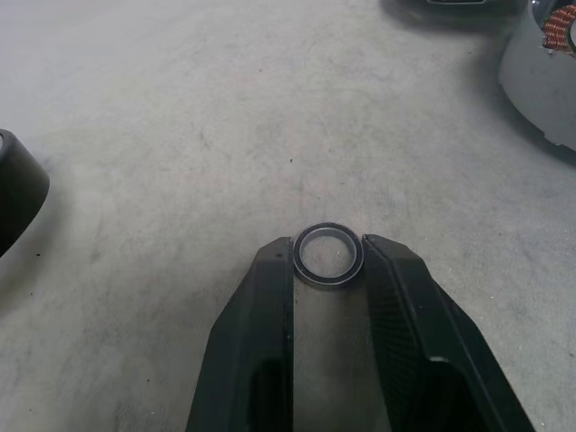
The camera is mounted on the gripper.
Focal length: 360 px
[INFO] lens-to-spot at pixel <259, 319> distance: 6.8 cm
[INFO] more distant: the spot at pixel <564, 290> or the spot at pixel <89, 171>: The spot at pixel <89, 171>
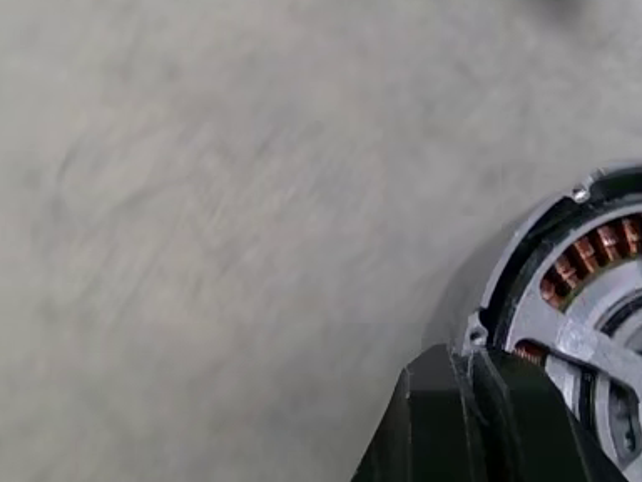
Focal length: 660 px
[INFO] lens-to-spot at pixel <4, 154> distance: 11.6 cm
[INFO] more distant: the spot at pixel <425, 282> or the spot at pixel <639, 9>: The spot at pixel <639, 9>
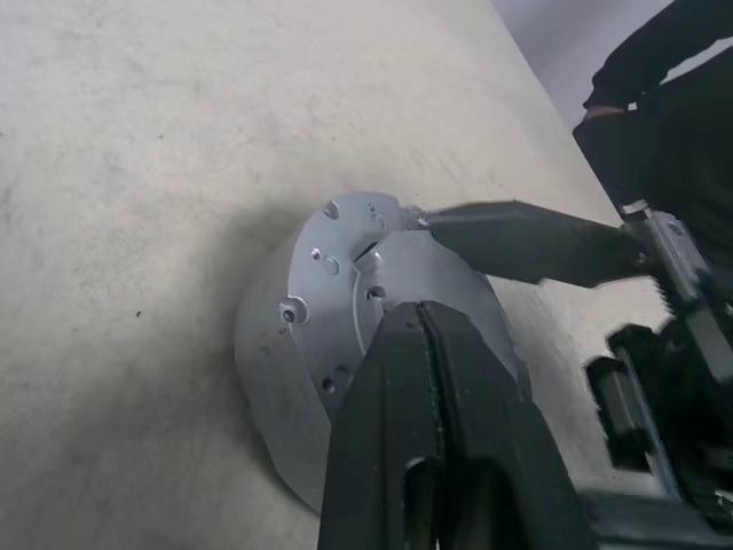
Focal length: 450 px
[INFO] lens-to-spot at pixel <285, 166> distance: 17.2 cm
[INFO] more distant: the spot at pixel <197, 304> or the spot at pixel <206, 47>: The spot at pixel <206, 47>
